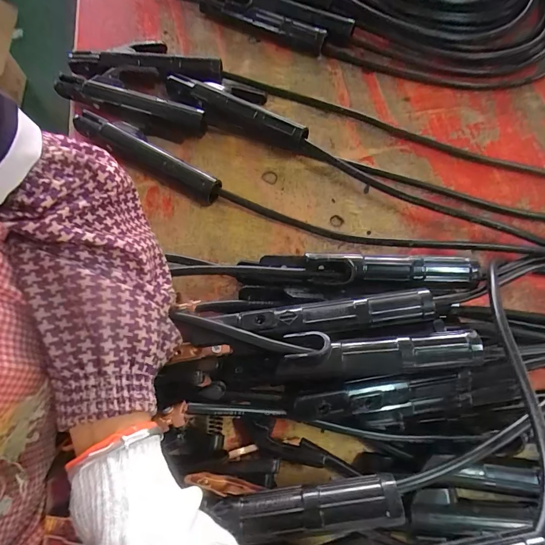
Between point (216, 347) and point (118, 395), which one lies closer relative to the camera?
point (118, 395)

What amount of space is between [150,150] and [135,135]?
0.086ft

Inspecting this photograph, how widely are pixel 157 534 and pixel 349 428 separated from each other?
16.5 centimetres

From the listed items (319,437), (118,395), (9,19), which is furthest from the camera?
(9,19)

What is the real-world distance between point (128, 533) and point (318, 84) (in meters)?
0.516

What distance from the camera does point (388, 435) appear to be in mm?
297

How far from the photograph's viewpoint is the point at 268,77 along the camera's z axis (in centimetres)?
52.5

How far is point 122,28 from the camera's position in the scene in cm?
55.8

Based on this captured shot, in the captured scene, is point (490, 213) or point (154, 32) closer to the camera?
point (490, 213)

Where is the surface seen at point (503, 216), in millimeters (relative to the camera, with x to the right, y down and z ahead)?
(260, -63, 411)

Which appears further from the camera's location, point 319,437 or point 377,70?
point 377,70

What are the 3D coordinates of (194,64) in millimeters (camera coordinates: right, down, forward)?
(-104, -278, 487)

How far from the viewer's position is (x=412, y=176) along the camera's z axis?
0.431 metres

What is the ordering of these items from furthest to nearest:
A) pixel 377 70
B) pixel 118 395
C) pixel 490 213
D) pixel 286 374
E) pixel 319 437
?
pixel 377 70 > pixel 490 213 > pixel 319 437 > pixel 286 374 > pixel 118 395

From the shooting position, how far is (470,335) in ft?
0.898

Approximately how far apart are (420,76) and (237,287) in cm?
39.6

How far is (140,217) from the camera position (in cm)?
32.1

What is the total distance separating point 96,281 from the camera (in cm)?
22.7

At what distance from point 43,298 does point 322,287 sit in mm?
207

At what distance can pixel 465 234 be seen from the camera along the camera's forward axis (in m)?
0.414

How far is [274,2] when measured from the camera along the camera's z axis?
1.752 feet

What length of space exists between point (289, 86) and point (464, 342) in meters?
0.391

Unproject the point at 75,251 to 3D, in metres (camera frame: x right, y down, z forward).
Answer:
(-0.130, -0.014, 0.241)
